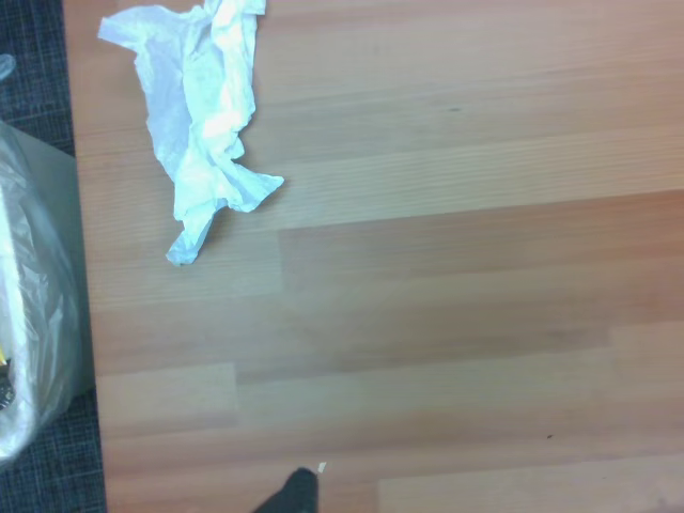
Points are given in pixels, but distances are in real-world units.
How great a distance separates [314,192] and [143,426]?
197 millimetres

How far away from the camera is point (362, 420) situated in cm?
43.7

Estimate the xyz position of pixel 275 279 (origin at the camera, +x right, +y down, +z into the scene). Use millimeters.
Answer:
(-52, 13, 439)

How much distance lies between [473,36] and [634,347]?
0.783 feet

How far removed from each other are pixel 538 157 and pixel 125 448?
1.127 feet

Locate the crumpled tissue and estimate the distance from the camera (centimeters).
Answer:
(204, 119), 43.4 centimeters

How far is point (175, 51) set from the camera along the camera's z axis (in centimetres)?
44.1

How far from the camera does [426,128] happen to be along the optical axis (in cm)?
44.2

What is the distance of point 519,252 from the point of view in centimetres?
43.9

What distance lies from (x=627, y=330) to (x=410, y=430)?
6.37 inches

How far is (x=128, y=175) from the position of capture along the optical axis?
1.456ft

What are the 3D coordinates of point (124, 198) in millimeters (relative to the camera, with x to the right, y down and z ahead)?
(-156, -43, 443)

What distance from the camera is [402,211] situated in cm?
44.0

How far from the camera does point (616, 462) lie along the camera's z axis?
1.426 feet

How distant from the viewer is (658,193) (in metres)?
0.441
